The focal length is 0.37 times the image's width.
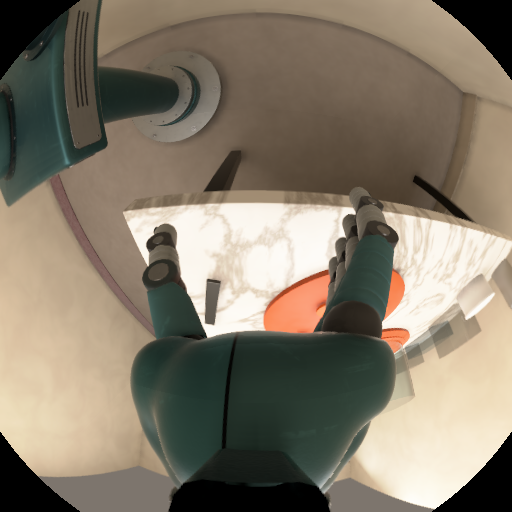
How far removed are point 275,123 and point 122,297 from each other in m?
2.283

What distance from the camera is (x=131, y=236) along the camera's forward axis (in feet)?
3.891

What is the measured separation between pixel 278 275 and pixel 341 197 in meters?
0.162

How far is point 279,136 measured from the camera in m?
0.761

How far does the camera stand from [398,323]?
0.495 meters

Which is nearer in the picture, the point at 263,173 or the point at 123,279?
the point at 263,173

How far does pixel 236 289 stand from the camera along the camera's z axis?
1.127 feet

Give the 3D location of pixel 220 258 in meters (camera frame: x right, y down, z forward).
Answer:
(-0.056, 0.004, 0.289)

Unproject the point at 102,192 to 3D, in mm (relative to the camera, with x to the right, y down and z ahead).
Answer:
(-1046, -433, 920)

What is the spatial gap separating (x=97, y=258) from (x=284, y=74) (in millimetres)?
2020

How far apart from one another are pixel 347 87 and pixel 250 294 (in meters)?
0.988

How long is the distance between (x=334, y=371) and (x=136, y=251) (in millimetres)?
1595

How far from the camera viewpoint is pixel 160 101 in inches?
16.68

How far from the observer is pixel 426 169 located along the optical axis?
75.0 cm

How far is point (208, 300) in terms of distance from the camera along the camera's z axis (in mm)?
359

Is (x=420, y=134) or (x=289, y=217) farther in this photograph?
(x=420, y=134)

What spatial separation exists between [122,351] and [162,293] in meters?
2.649

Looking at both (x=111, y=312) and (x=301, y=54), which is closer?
(x=301, y=54)

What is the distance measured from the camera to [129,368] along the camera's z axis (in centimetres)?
180.4

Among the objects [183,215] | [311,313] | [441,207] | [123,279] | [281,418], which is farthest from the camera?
[123,279]

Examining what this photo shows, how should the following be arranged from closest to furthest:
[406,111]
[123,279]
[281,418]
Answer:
[281,418], [406,111], [123,279]

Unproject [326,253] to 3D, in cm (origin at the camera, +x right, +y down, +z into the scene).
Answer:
(11.0, -0.4, 27.7)

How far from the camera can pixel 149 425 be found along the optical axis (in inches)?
1.32
